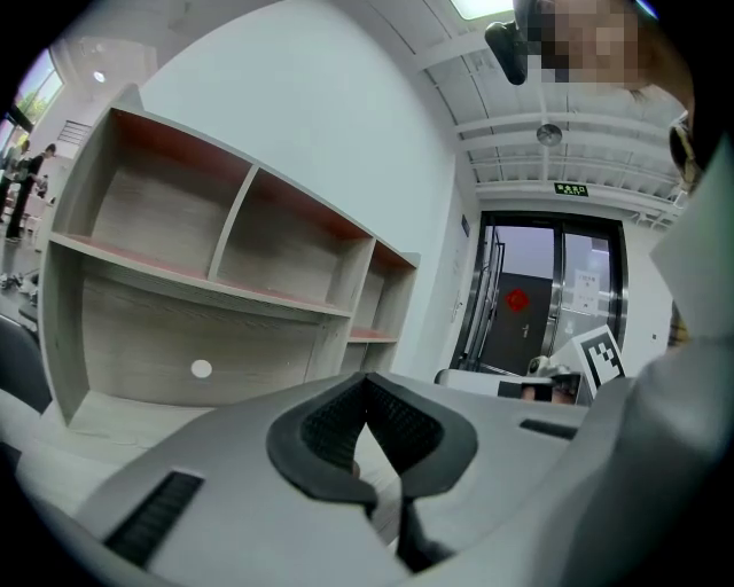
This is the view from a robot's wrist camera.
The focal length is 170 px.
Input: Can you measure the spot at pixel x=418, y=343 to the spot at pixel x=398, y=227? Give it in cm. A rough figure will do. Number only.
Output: 73
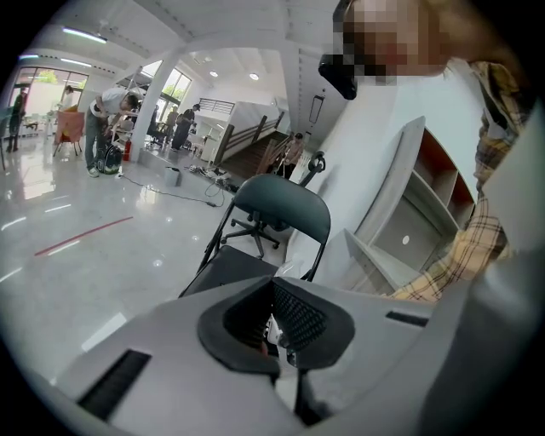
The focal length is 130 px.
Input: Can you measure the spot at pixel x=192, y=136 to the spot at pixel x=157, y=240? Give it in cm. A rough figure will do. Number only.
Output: 417
